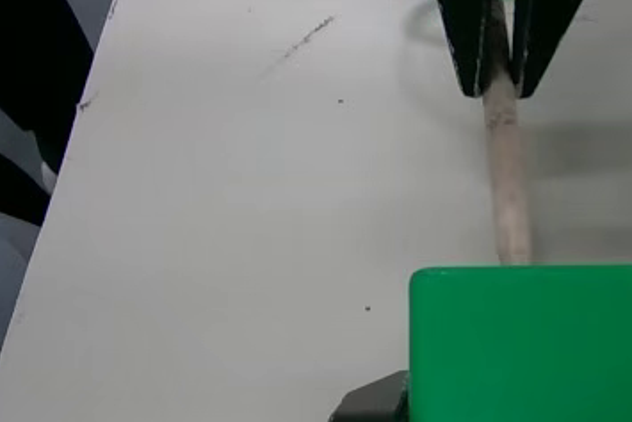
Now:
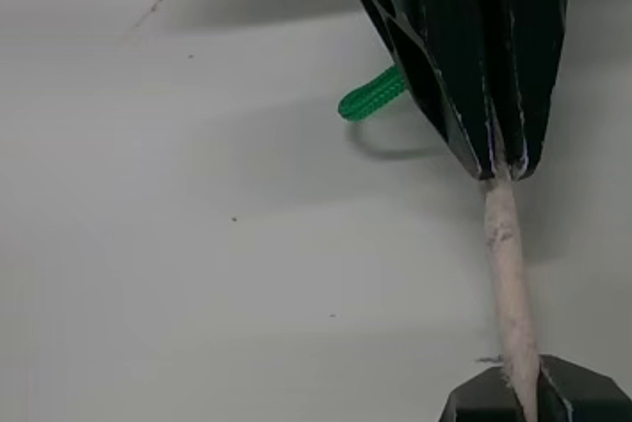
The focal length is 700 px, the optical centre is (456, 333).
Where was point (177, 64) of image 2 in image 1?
[321, 106]
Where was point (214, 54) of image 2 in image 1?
[364, 99]
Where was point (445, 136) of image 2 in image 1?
moved
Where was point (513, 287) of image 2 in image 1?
moved
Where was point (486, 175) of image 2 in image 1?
moved
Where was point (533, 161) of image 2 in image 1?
moved
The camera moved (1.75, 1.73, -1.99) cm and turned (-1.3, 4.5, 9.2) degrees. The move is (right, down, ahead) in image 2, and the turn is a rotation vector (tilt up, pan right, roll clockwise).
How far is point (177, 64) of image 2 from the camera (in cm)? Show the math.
Match in image 1: (321, 106)
Lens distortion: small
Corrected for the turn = (321, 106) rotated by (1.3, -4.5, -9.2) degrees = (225, 113)
Parallax in y = 113 - 64 = 49 px
Pixels from centre = 113 - 333 = -220 px
Depth = (focal length · move down - pixels from centre · move ahead) / parallax = (700 · 1.73 - (-220) · (-1.99)) / 49 = (1211 - 437.8) / 49 = 773.2 / 49 = 15.8 cm
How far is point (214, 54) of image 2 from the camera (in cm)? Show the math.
Match in image 1: (364, 99)
Lens distortion: small
Corrected for the turn = (364, 99) rotated by (1.3, -4.5, -9.2) degrees = (268, 100)
Parallax in x = 268 - 214 = 54 px
Pixels from centre = 268 - 456 = -188 px
Depth = (focal length · move right - pixels from centre · move ahead) / parallax = (700 · 1.75 - (-188) · (-1.99)) / 54 = (1225 - 374.12) / 54 = 850.88 / 54 = 15.8 cm
